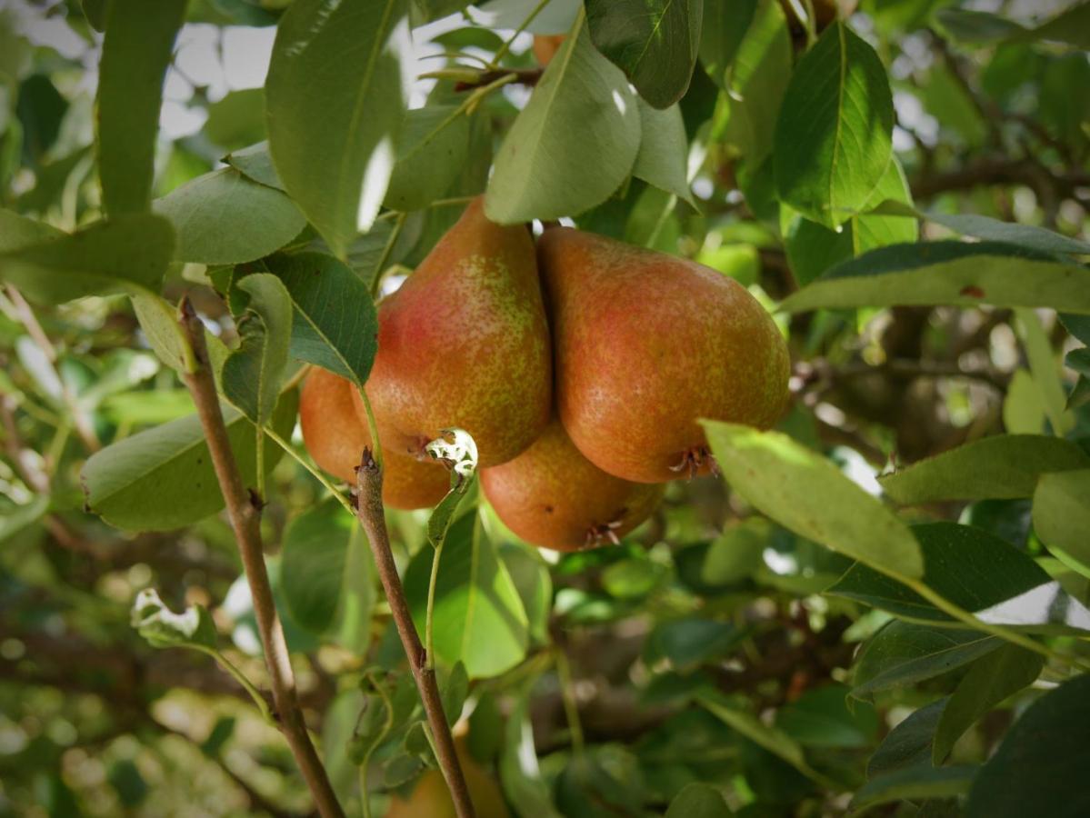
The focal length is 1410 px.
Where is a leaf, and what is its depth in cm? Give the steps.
Location: (812, 497)
Endpoints: (703, 424), (921, 566)
Apparent size = √((921 - 703)² + (566 - 424)²) = 260 px
Physical size ≈ 6.5 cm
Depth = focal length · physical size / apparent size = 1410 · 6.5 / 260 = 35.2 cm
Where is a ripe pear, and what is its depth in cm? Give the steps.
Location: (465, 344)
Endpoints: (415, 453), (483, 198)
Apparent size = √((483 - 415)² + (453 - 198)²) = 264 px
Physical size ≈ 8.5 cm
Depth = focal length · physical size / apparent size = 1410 · 8.5 / 264 = 45.4 cm
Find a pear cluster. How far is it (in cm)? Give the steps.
Location: (552, 376)
Endpoints: (300, 402), (787, 356)
Apparent size = √((787 - 300)² + (402 - 356)²) = 489 px
Physical size ≈ 15.9 cm
Depth = focal length · physical size / apparent size = 1410 · 15.9 / 489 = 45.8 cm
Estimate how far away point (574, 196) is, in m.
0.43
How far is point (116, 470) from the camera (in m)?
0.49
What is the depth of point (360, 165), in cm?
39.6
